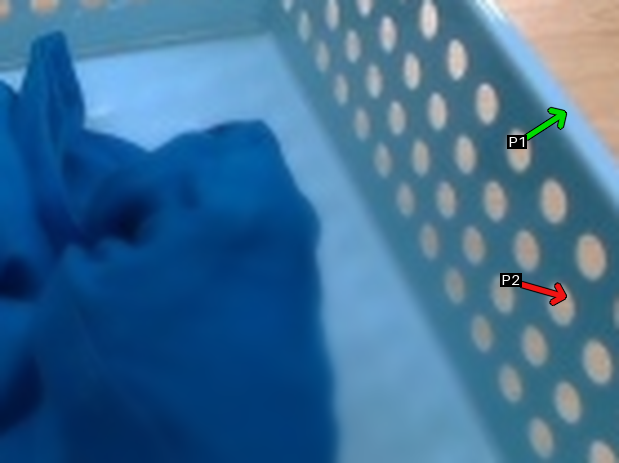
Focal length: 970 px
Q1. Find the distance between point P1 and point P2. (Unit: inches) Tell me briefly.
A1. Around 1.5 inches, point to point.

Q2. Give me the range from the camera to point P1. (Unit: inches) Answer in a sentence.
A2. Point P1 sits about 7.9 inches away.

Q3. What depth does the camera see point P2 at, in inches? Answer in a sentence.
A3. The camera is 8.1 inches from point P2.

